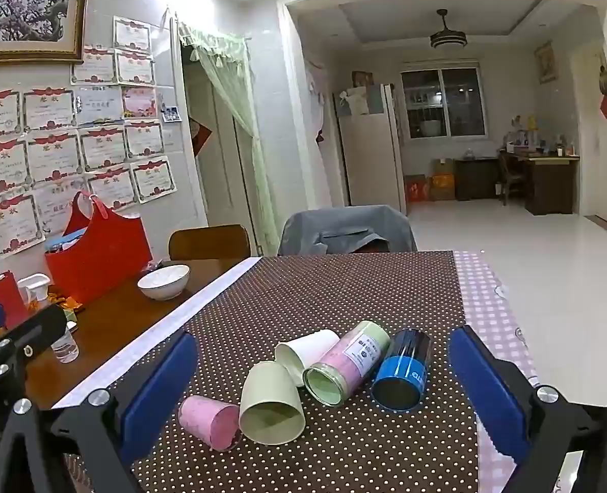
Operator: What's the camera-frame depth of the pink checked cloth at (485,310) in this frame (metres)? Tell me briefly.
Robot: Roughly 0.52 metres from the viewpoint.
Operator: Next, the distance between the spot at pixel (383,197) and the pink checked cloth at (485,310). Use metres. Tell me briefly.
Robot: 3.87 metres or so.
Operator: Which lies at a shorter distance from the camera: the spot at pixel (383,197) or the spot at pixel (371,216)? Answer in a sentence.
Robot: It's the spot at pixel (371,216).
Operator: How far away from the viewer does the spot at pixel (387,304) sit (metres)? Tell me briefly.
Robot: Approximately 0.62 metres.
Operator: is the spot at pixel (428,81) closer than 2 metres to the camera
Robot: No.
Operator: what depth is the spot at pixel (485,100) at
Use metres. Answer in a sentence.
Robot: That's 4.33 metres.
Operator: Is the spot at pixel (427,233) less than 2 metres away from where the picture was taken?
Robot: No.
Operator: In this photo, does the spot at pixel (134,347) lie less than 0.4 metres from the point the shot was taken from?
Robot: No.
